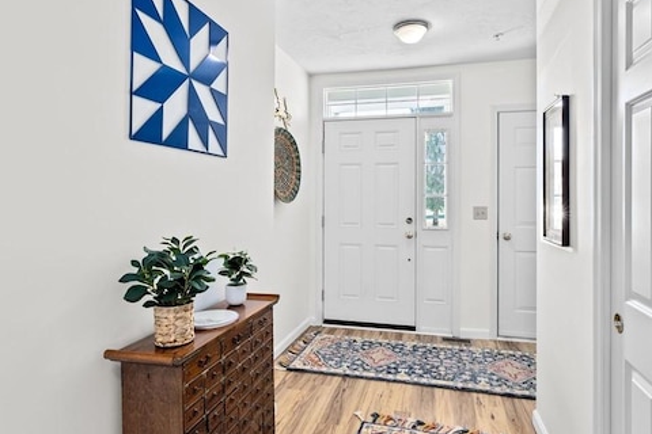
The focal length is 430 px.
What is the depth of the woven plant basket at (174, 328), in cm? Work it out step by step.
Edge pixels: (174, 305), (174, 348)
Actual span ≈ 12.5 cm
Apparent span = 348 - 305 = 43 px
Depth = focal length × actual span / apparent span = 430 × 12.5 / 43 = 125.0 cm
